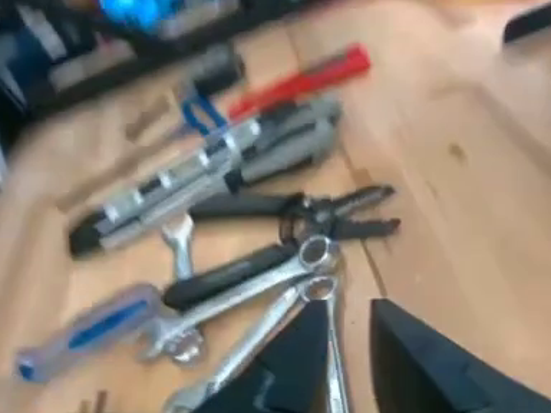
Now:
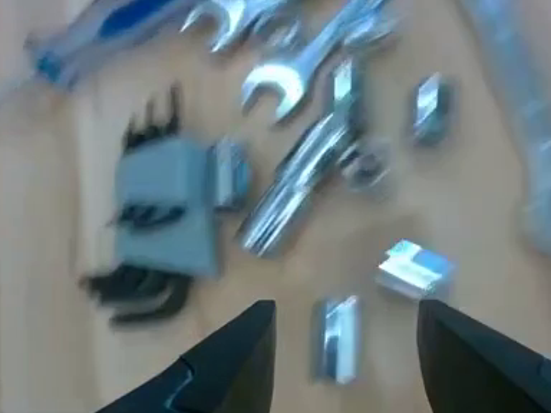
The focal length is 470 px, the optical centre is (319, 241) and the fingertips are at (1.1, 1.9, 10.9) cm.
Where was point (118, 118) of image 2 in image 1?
[72, 403]
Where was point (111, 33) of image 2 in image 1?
[76, 346]
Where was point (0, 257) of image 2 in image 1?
out of view
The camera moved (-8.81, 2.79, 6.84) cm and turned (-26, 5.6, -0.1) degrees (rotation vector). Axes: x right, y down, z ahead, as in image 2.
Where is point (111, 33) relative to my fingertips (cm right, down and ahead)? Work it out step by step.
Same point in image 1: (76, 346)
Lens distortion: small
Without the rotation = (76, 346) rotated by (26, -5.6, 0.1) degrees = (13, 128)
Shift in x = 13 − 111 = -98 px
Pixels from centre = 13 − 319 = -306 px
Depth = (focal length × move right − pixels from centre × move ahead) ÷ shift = (470 × (-8.81) − (-306) × 6.84) ÷ (-98) = (-4140.7 − (-2093.04)) ÷ (-98) = -2047.66 ÷ (-98) = 20.9 cm
Right of the camera ≈ -9.4 cm
Down from the camera ≈ -9.4 cm
Offset = (right, down, depth) − fingertips = (-9.4, -9.4, 20.9) − (1.1, 1.9, 10.9) = (-10.5, -11.3, 10.0) cm
Would closing now pinch that exact spot? no
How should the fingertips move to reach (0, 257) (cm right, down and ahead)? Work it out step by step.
Same point in image 1: out of view, so can't triangulate
Depth by eye ≈ 20.5 cm
Right of the camera ≈ -14.1 cm
Down from the camera ≈ 0.7 cm
Offset = (right, down, depth) − fingertips = (-14.1, 0.7, 20.5) − (1.1, 1.9, 10.9) = (-15.2, -1.2, 9.6) cm
Would closing now pinch that exact spot? no
